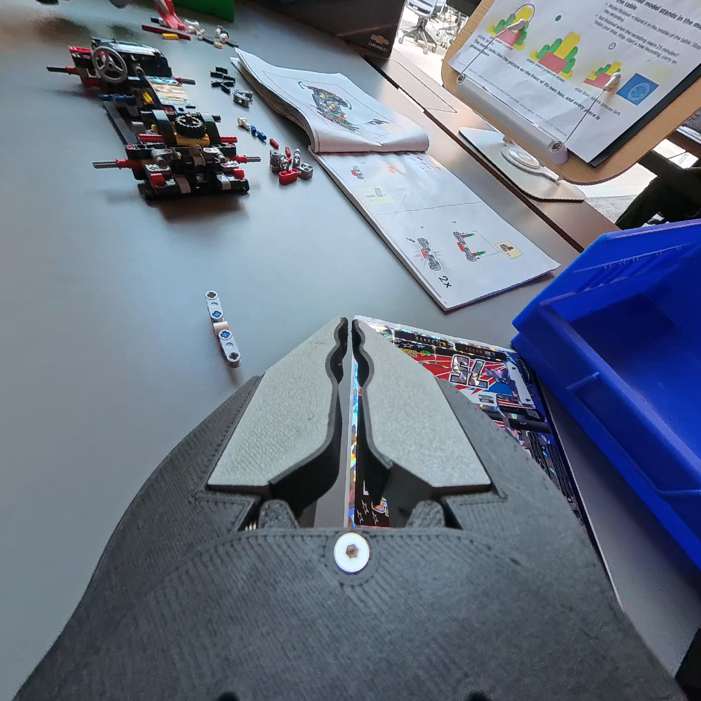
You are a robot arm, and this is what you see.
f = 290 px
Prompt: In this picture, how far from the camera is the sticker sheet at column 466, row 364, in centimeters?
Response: 22.9 cm.

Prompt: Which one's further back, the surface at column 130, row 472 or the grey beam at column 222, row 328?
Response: The grey beam at column 222, row 328.

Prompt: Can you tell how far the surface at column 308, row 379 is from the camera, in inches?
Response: 3.7 in.

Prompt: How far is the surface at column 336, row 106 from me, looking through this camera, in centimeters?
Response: 42.8 cm.

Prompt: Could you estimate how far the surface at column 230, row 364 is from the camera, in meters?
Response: 0.174 m.

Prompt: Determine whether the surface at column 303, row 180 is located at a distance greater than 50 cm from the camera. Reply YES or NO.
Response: NO.

